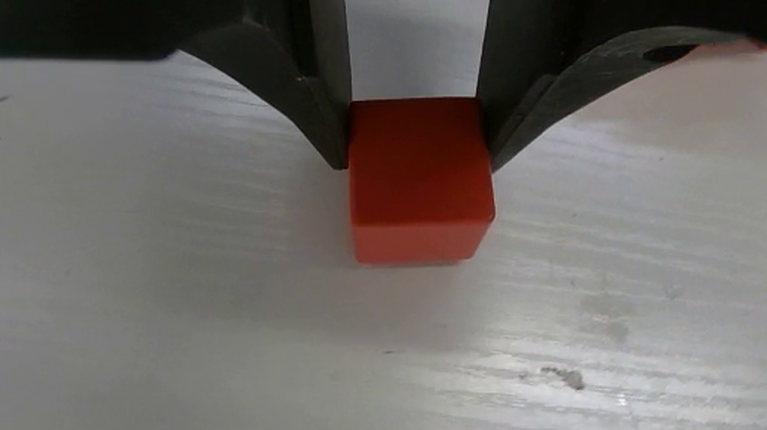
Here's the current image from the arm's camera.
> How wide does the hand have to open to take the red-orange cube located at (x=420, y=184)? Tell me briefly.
Close to 1.2 inches.
